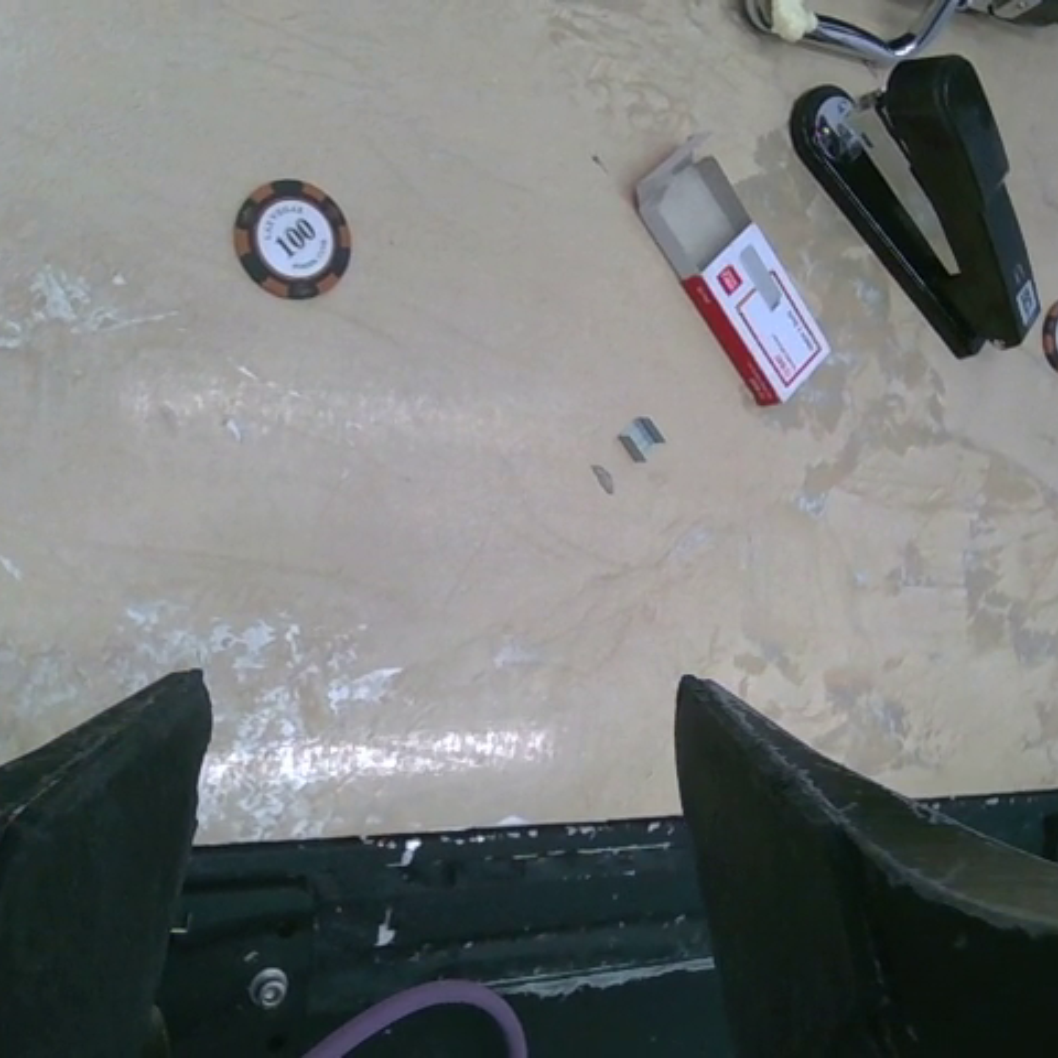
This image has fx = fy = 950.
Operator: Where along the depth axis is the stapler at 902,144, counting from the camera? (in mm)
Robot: 391 millimeters
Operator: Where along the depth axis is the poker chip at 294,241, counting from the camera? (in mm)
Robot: 322 millimeters
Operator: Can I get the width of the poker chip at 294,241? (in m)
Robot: 0.040 meters
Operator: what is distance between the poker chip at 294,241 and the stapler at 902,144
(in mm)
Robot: 256 millimeters
